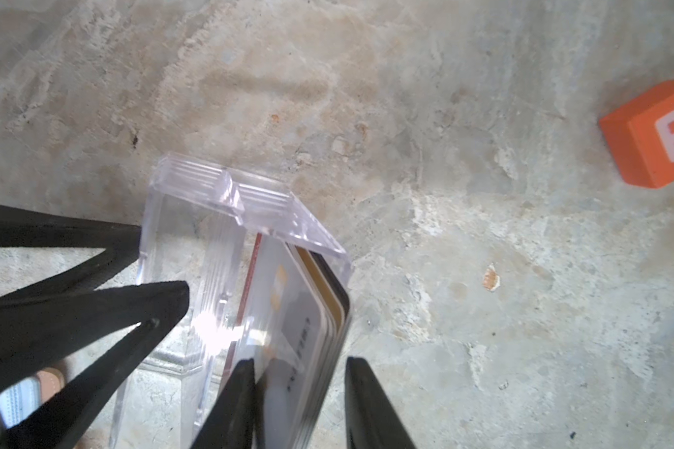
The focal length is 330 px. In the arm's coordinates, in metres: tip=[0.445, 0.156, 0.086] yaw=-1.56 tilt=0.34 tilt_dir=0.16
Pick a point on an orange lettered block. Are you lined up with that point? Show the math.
Orange lettered block: at (662, 134)
Going straight down, the gripper lands at: (297, 380)
Gap right in the image: about 0.139 m
Gap up in the image: about 0.067 m
Image right, in the arm's axes = (cos(yaw), sin(yaw)) = (cos(-1.56), sin(-1.56)) = (0.011, -1.000)
Image up, in the arm's axes = (-sin(yaw), cos(yaw)) = (1.000, 0.011)
Move = gap right * image right + gap up * image up = 0.139 * (0.011, -1.000) + 0.067 * (1.000, 0.011) = (0.069, -0.138) m
New position = tip + move = (0.445, 0.156) + (0.069, -0.138) = (0.514, 0.018) m
Distance to move = sqrt(0.069^2 + (-0.138)^2) = 0.154 m
Lined up (within 0.02 m)? 0.154 >= 0.02, so no
